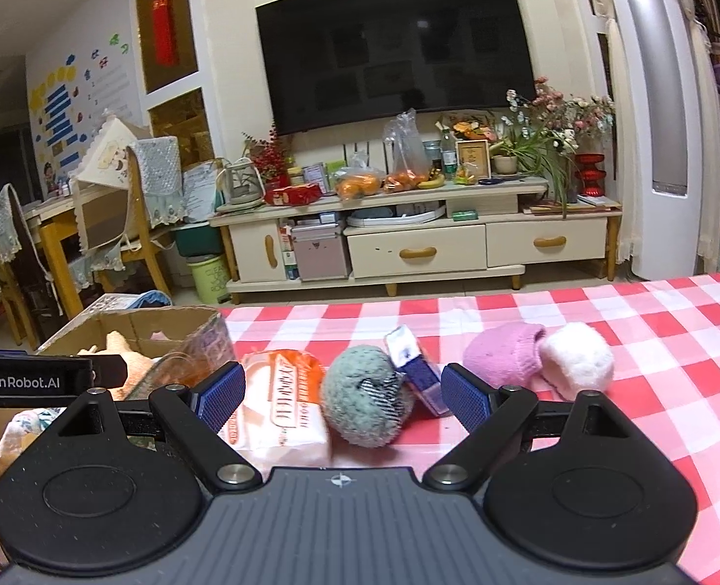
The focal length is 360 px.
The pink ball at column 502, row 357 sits 292 mm from the camera.
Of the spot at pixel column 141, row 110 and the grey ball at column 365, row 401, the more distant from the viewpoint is the spot at pixel column 141, row 110.
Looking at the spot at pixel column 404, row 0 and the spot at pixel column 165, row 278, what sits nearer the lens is the spot at pixel column 404, row 0.
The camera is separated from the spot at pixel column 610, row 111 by 1077 mm.
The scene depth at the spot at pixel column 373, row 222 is 1421 mm.
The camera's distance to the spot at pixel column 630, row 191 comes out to 1104 mm.
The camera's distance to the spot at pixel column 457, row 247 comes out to 1359 mm.
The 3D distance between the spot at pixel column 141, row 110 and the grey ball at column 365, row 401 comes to 2158 mm.
